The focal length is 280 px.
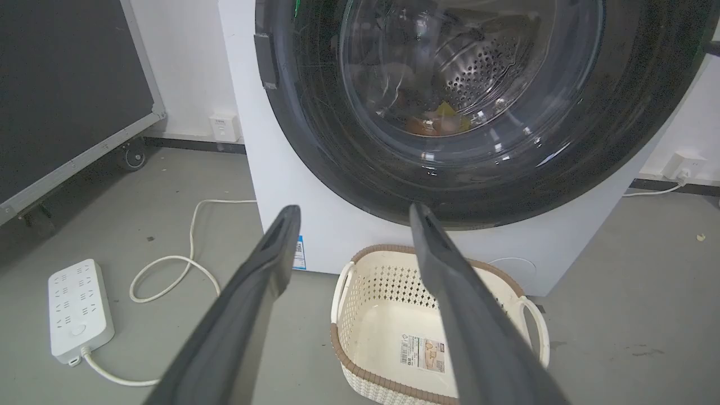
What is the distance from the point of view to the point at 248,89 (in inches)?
15.20

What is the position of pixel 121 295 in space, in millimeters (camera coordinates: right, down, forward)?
(-534, 222, 597)

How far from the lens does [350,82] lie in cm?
38.4

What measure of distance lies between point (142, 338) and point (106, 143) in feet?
2.108

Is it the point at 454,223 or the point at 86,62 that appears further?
the point at 86,62

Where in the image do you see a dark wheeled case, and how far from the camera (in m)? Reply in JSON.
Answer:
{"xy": [68, 84], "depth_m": 0.686}

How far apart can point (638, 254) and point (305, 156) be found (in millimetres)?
941

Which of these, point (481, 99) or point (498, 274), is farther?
point (498, 274)

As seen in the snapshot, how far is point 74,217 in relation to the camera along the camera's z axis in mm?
798

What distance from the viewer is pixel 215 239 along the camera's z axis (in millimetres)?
738

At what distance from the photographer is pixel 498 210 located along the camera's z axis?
0.411 meters

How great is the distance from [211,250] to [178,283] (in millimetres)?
108

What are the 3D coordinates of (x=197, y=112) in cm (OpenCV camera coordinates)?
(-62.6, -32.6, 104.9)

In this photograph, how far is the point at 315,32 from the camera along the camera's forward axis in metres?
0.329

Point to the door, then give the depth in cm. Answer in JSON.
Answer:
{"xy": [315, 141], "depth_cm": 38.9}

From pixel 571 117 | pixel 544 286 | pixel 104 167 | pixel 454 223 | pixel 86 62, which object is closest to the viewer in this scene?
pixel 571 117

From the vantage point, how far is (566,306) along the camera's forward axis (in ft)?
1.984

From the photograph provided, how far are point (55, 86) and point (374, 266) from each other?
92.1 centimetres

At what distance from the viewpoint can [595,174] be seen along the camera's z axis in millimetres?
352
